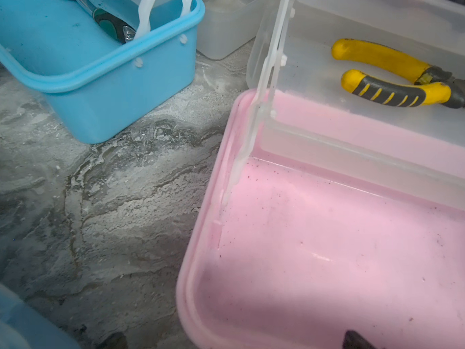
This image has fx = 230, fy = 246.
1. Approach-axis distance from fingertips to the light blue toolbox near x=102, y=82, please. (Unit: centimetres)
12.6 cm
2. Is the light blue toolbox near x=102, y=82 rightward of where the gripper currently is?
no
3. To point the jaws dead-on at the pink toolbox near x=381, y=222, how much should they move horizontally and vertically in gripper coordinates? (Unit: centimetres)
right 12.6 cm, then down 2.2 cm
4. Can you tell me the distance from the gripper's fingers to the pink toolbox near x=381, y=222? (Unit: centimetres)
16.3 cm
